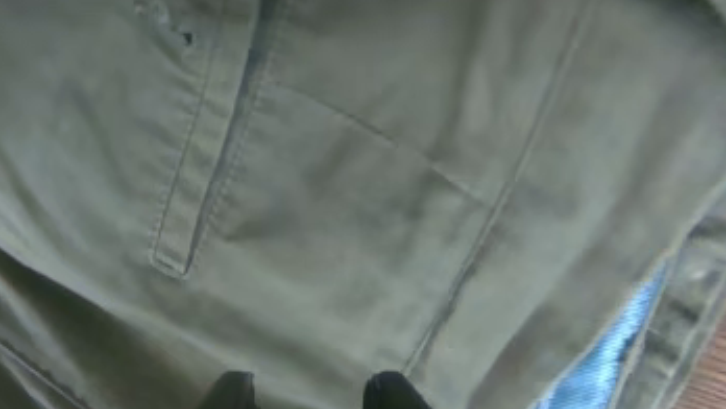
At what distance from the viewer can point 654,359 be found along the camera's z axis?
17.6cm

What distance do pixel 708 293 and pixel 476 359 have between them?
0.196 feet

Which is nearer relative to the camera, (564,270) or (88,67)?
(564,270)

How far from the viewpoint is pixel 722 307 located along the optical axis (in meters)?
0.175

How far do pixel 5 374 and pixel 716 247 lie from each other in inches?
9.63

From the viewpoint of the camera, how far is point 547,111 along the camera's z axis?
16.9cm

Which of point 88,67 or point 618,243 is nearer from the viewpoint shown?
point 618,243

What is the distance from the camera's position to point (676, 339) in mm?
173

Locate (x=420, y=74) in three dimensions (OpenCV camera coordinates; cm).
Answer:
(1.5, -3.5, 17.9)

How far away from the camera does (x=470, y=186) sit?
0.593 ft

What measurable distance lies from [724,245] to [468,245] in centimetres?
6.0

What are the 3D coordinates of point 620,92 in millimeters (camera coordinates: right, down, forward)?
(60, -26, 162)

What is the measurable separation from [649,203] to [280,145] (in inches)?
3.87

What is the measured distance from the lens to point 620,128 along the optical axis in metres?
0.164

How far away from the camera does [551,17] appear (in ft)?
0.535

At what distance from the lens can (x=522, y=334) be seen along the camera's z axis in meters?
0.185

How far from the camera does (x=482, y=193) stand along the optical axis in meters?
0.180

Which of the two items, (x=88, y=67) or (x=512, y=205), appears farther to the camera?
(x=88, y=67)

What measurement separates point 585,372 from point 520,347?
0.055 ft

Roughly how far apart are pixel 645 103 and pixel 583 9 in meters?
0.026

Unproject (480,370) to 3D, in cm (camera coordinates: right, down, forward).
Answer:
(3.1, 4.5, 19.1)
